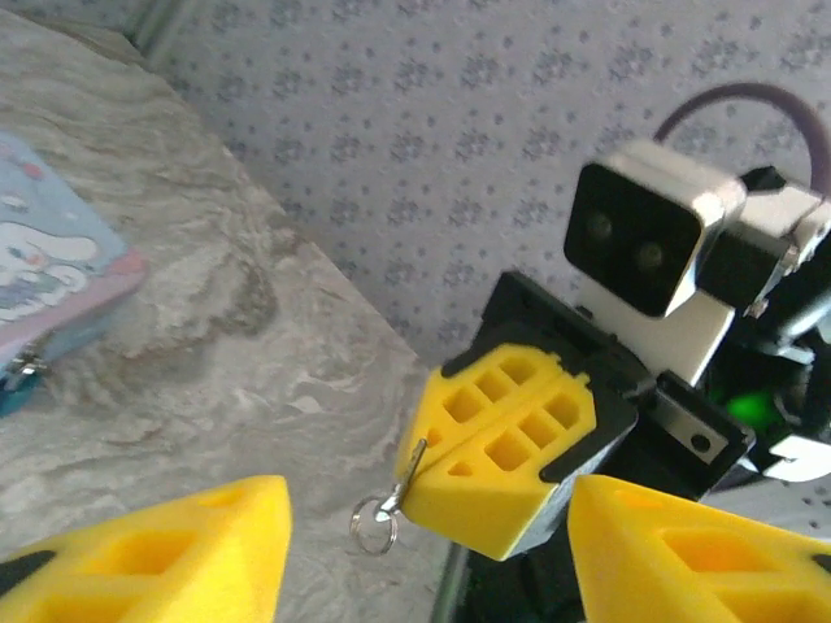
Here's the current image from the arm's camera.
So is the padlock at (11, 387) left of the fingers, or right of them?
Left.
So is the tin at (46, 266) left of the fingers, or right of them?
Left.
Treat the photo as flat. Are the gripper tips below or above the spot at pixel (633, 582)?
The gripper tips appear above the spot at pixel (633, 582) in the photo.
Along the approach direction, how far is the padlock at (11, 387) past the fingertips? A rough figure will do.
About 16 centimeters along the axis.
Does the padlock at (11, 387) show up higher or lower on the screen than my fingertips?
In the photo, the padlock at (11, 387) appears higher than the fingertips.
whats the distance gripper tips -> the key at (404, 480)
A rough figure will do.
About 4 centimeters from the key at (404, 480).
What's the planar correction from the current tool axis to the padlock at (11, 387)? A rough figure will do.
Go 23 centimeters left and 9 centimeters down.
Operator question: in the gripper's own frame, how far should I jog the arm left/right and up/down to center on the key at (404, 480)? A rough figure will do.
Shift 1 centimeter left and 3 centimeters down.
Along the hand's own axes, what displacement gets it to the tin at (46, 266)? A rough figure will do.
Shift 22 centimeters left, 3 centimeters down and 20 centimeters forward.
